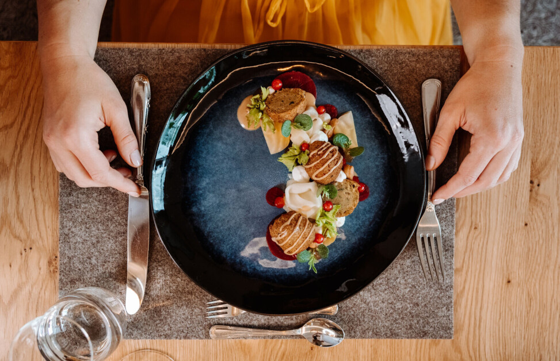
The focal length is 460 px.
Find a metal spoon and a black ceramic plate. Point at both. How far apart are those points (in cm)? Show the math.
Metal spoon: at (307, 331), depth ≈ 46.9 cm
Black ceramic plate: at (244, 170), depth ≈ 44.0 cm
Offset in the image plane ≈ 17.7 cm
Depth offset = 46.9 - 44.0 = 2.9 cm
Total distance = √(offset in the image plane² + depth offset²) = √(17.7² + 2.9²) = 17.9 cm
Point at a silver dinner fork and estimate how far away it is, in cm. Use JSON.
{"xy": [430, 217], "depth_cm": 45.7}
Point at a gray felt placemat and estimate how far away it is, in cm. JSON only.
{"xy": [177, 291], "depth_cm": 46.6}
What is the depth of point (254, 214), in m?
0.444
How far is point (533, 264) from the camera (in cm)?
47.2
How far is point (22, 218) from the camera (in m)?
0.472
